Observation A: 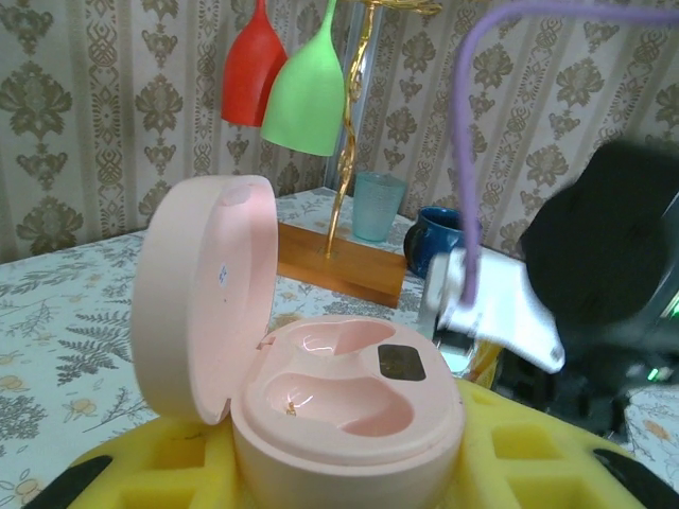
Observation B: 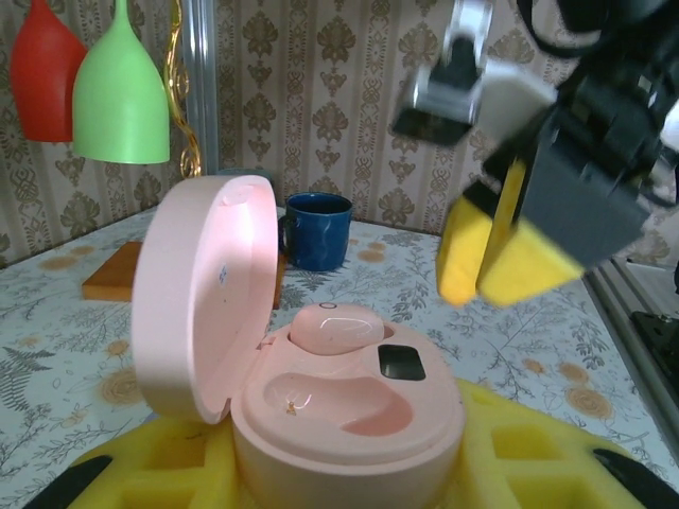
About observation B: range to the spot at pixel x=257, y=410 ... 6.1 centimeters
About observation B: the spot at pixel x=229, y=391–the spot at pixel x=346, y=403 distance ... 1.9 centimeters
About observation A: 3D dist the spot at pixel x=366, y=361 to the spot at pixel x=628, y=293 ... 9.9 centimeters
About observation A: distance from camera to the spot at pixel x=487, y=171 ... 75.8 centimeters
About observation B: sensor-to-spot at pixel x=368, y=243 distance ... 66.0 centimeters
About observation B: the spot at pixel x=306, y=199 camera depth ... 58.2 centimeters
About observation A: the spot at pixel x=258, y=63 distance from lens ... 44.4 centimeters
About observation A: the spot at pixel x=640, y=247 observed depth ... 12.7 centimeters
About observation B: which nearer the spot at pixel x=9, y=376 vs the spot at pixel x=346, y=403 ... the spot at pixel x=346, y=403
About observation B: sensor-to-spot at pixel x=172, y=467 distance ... 6.5 centimeters
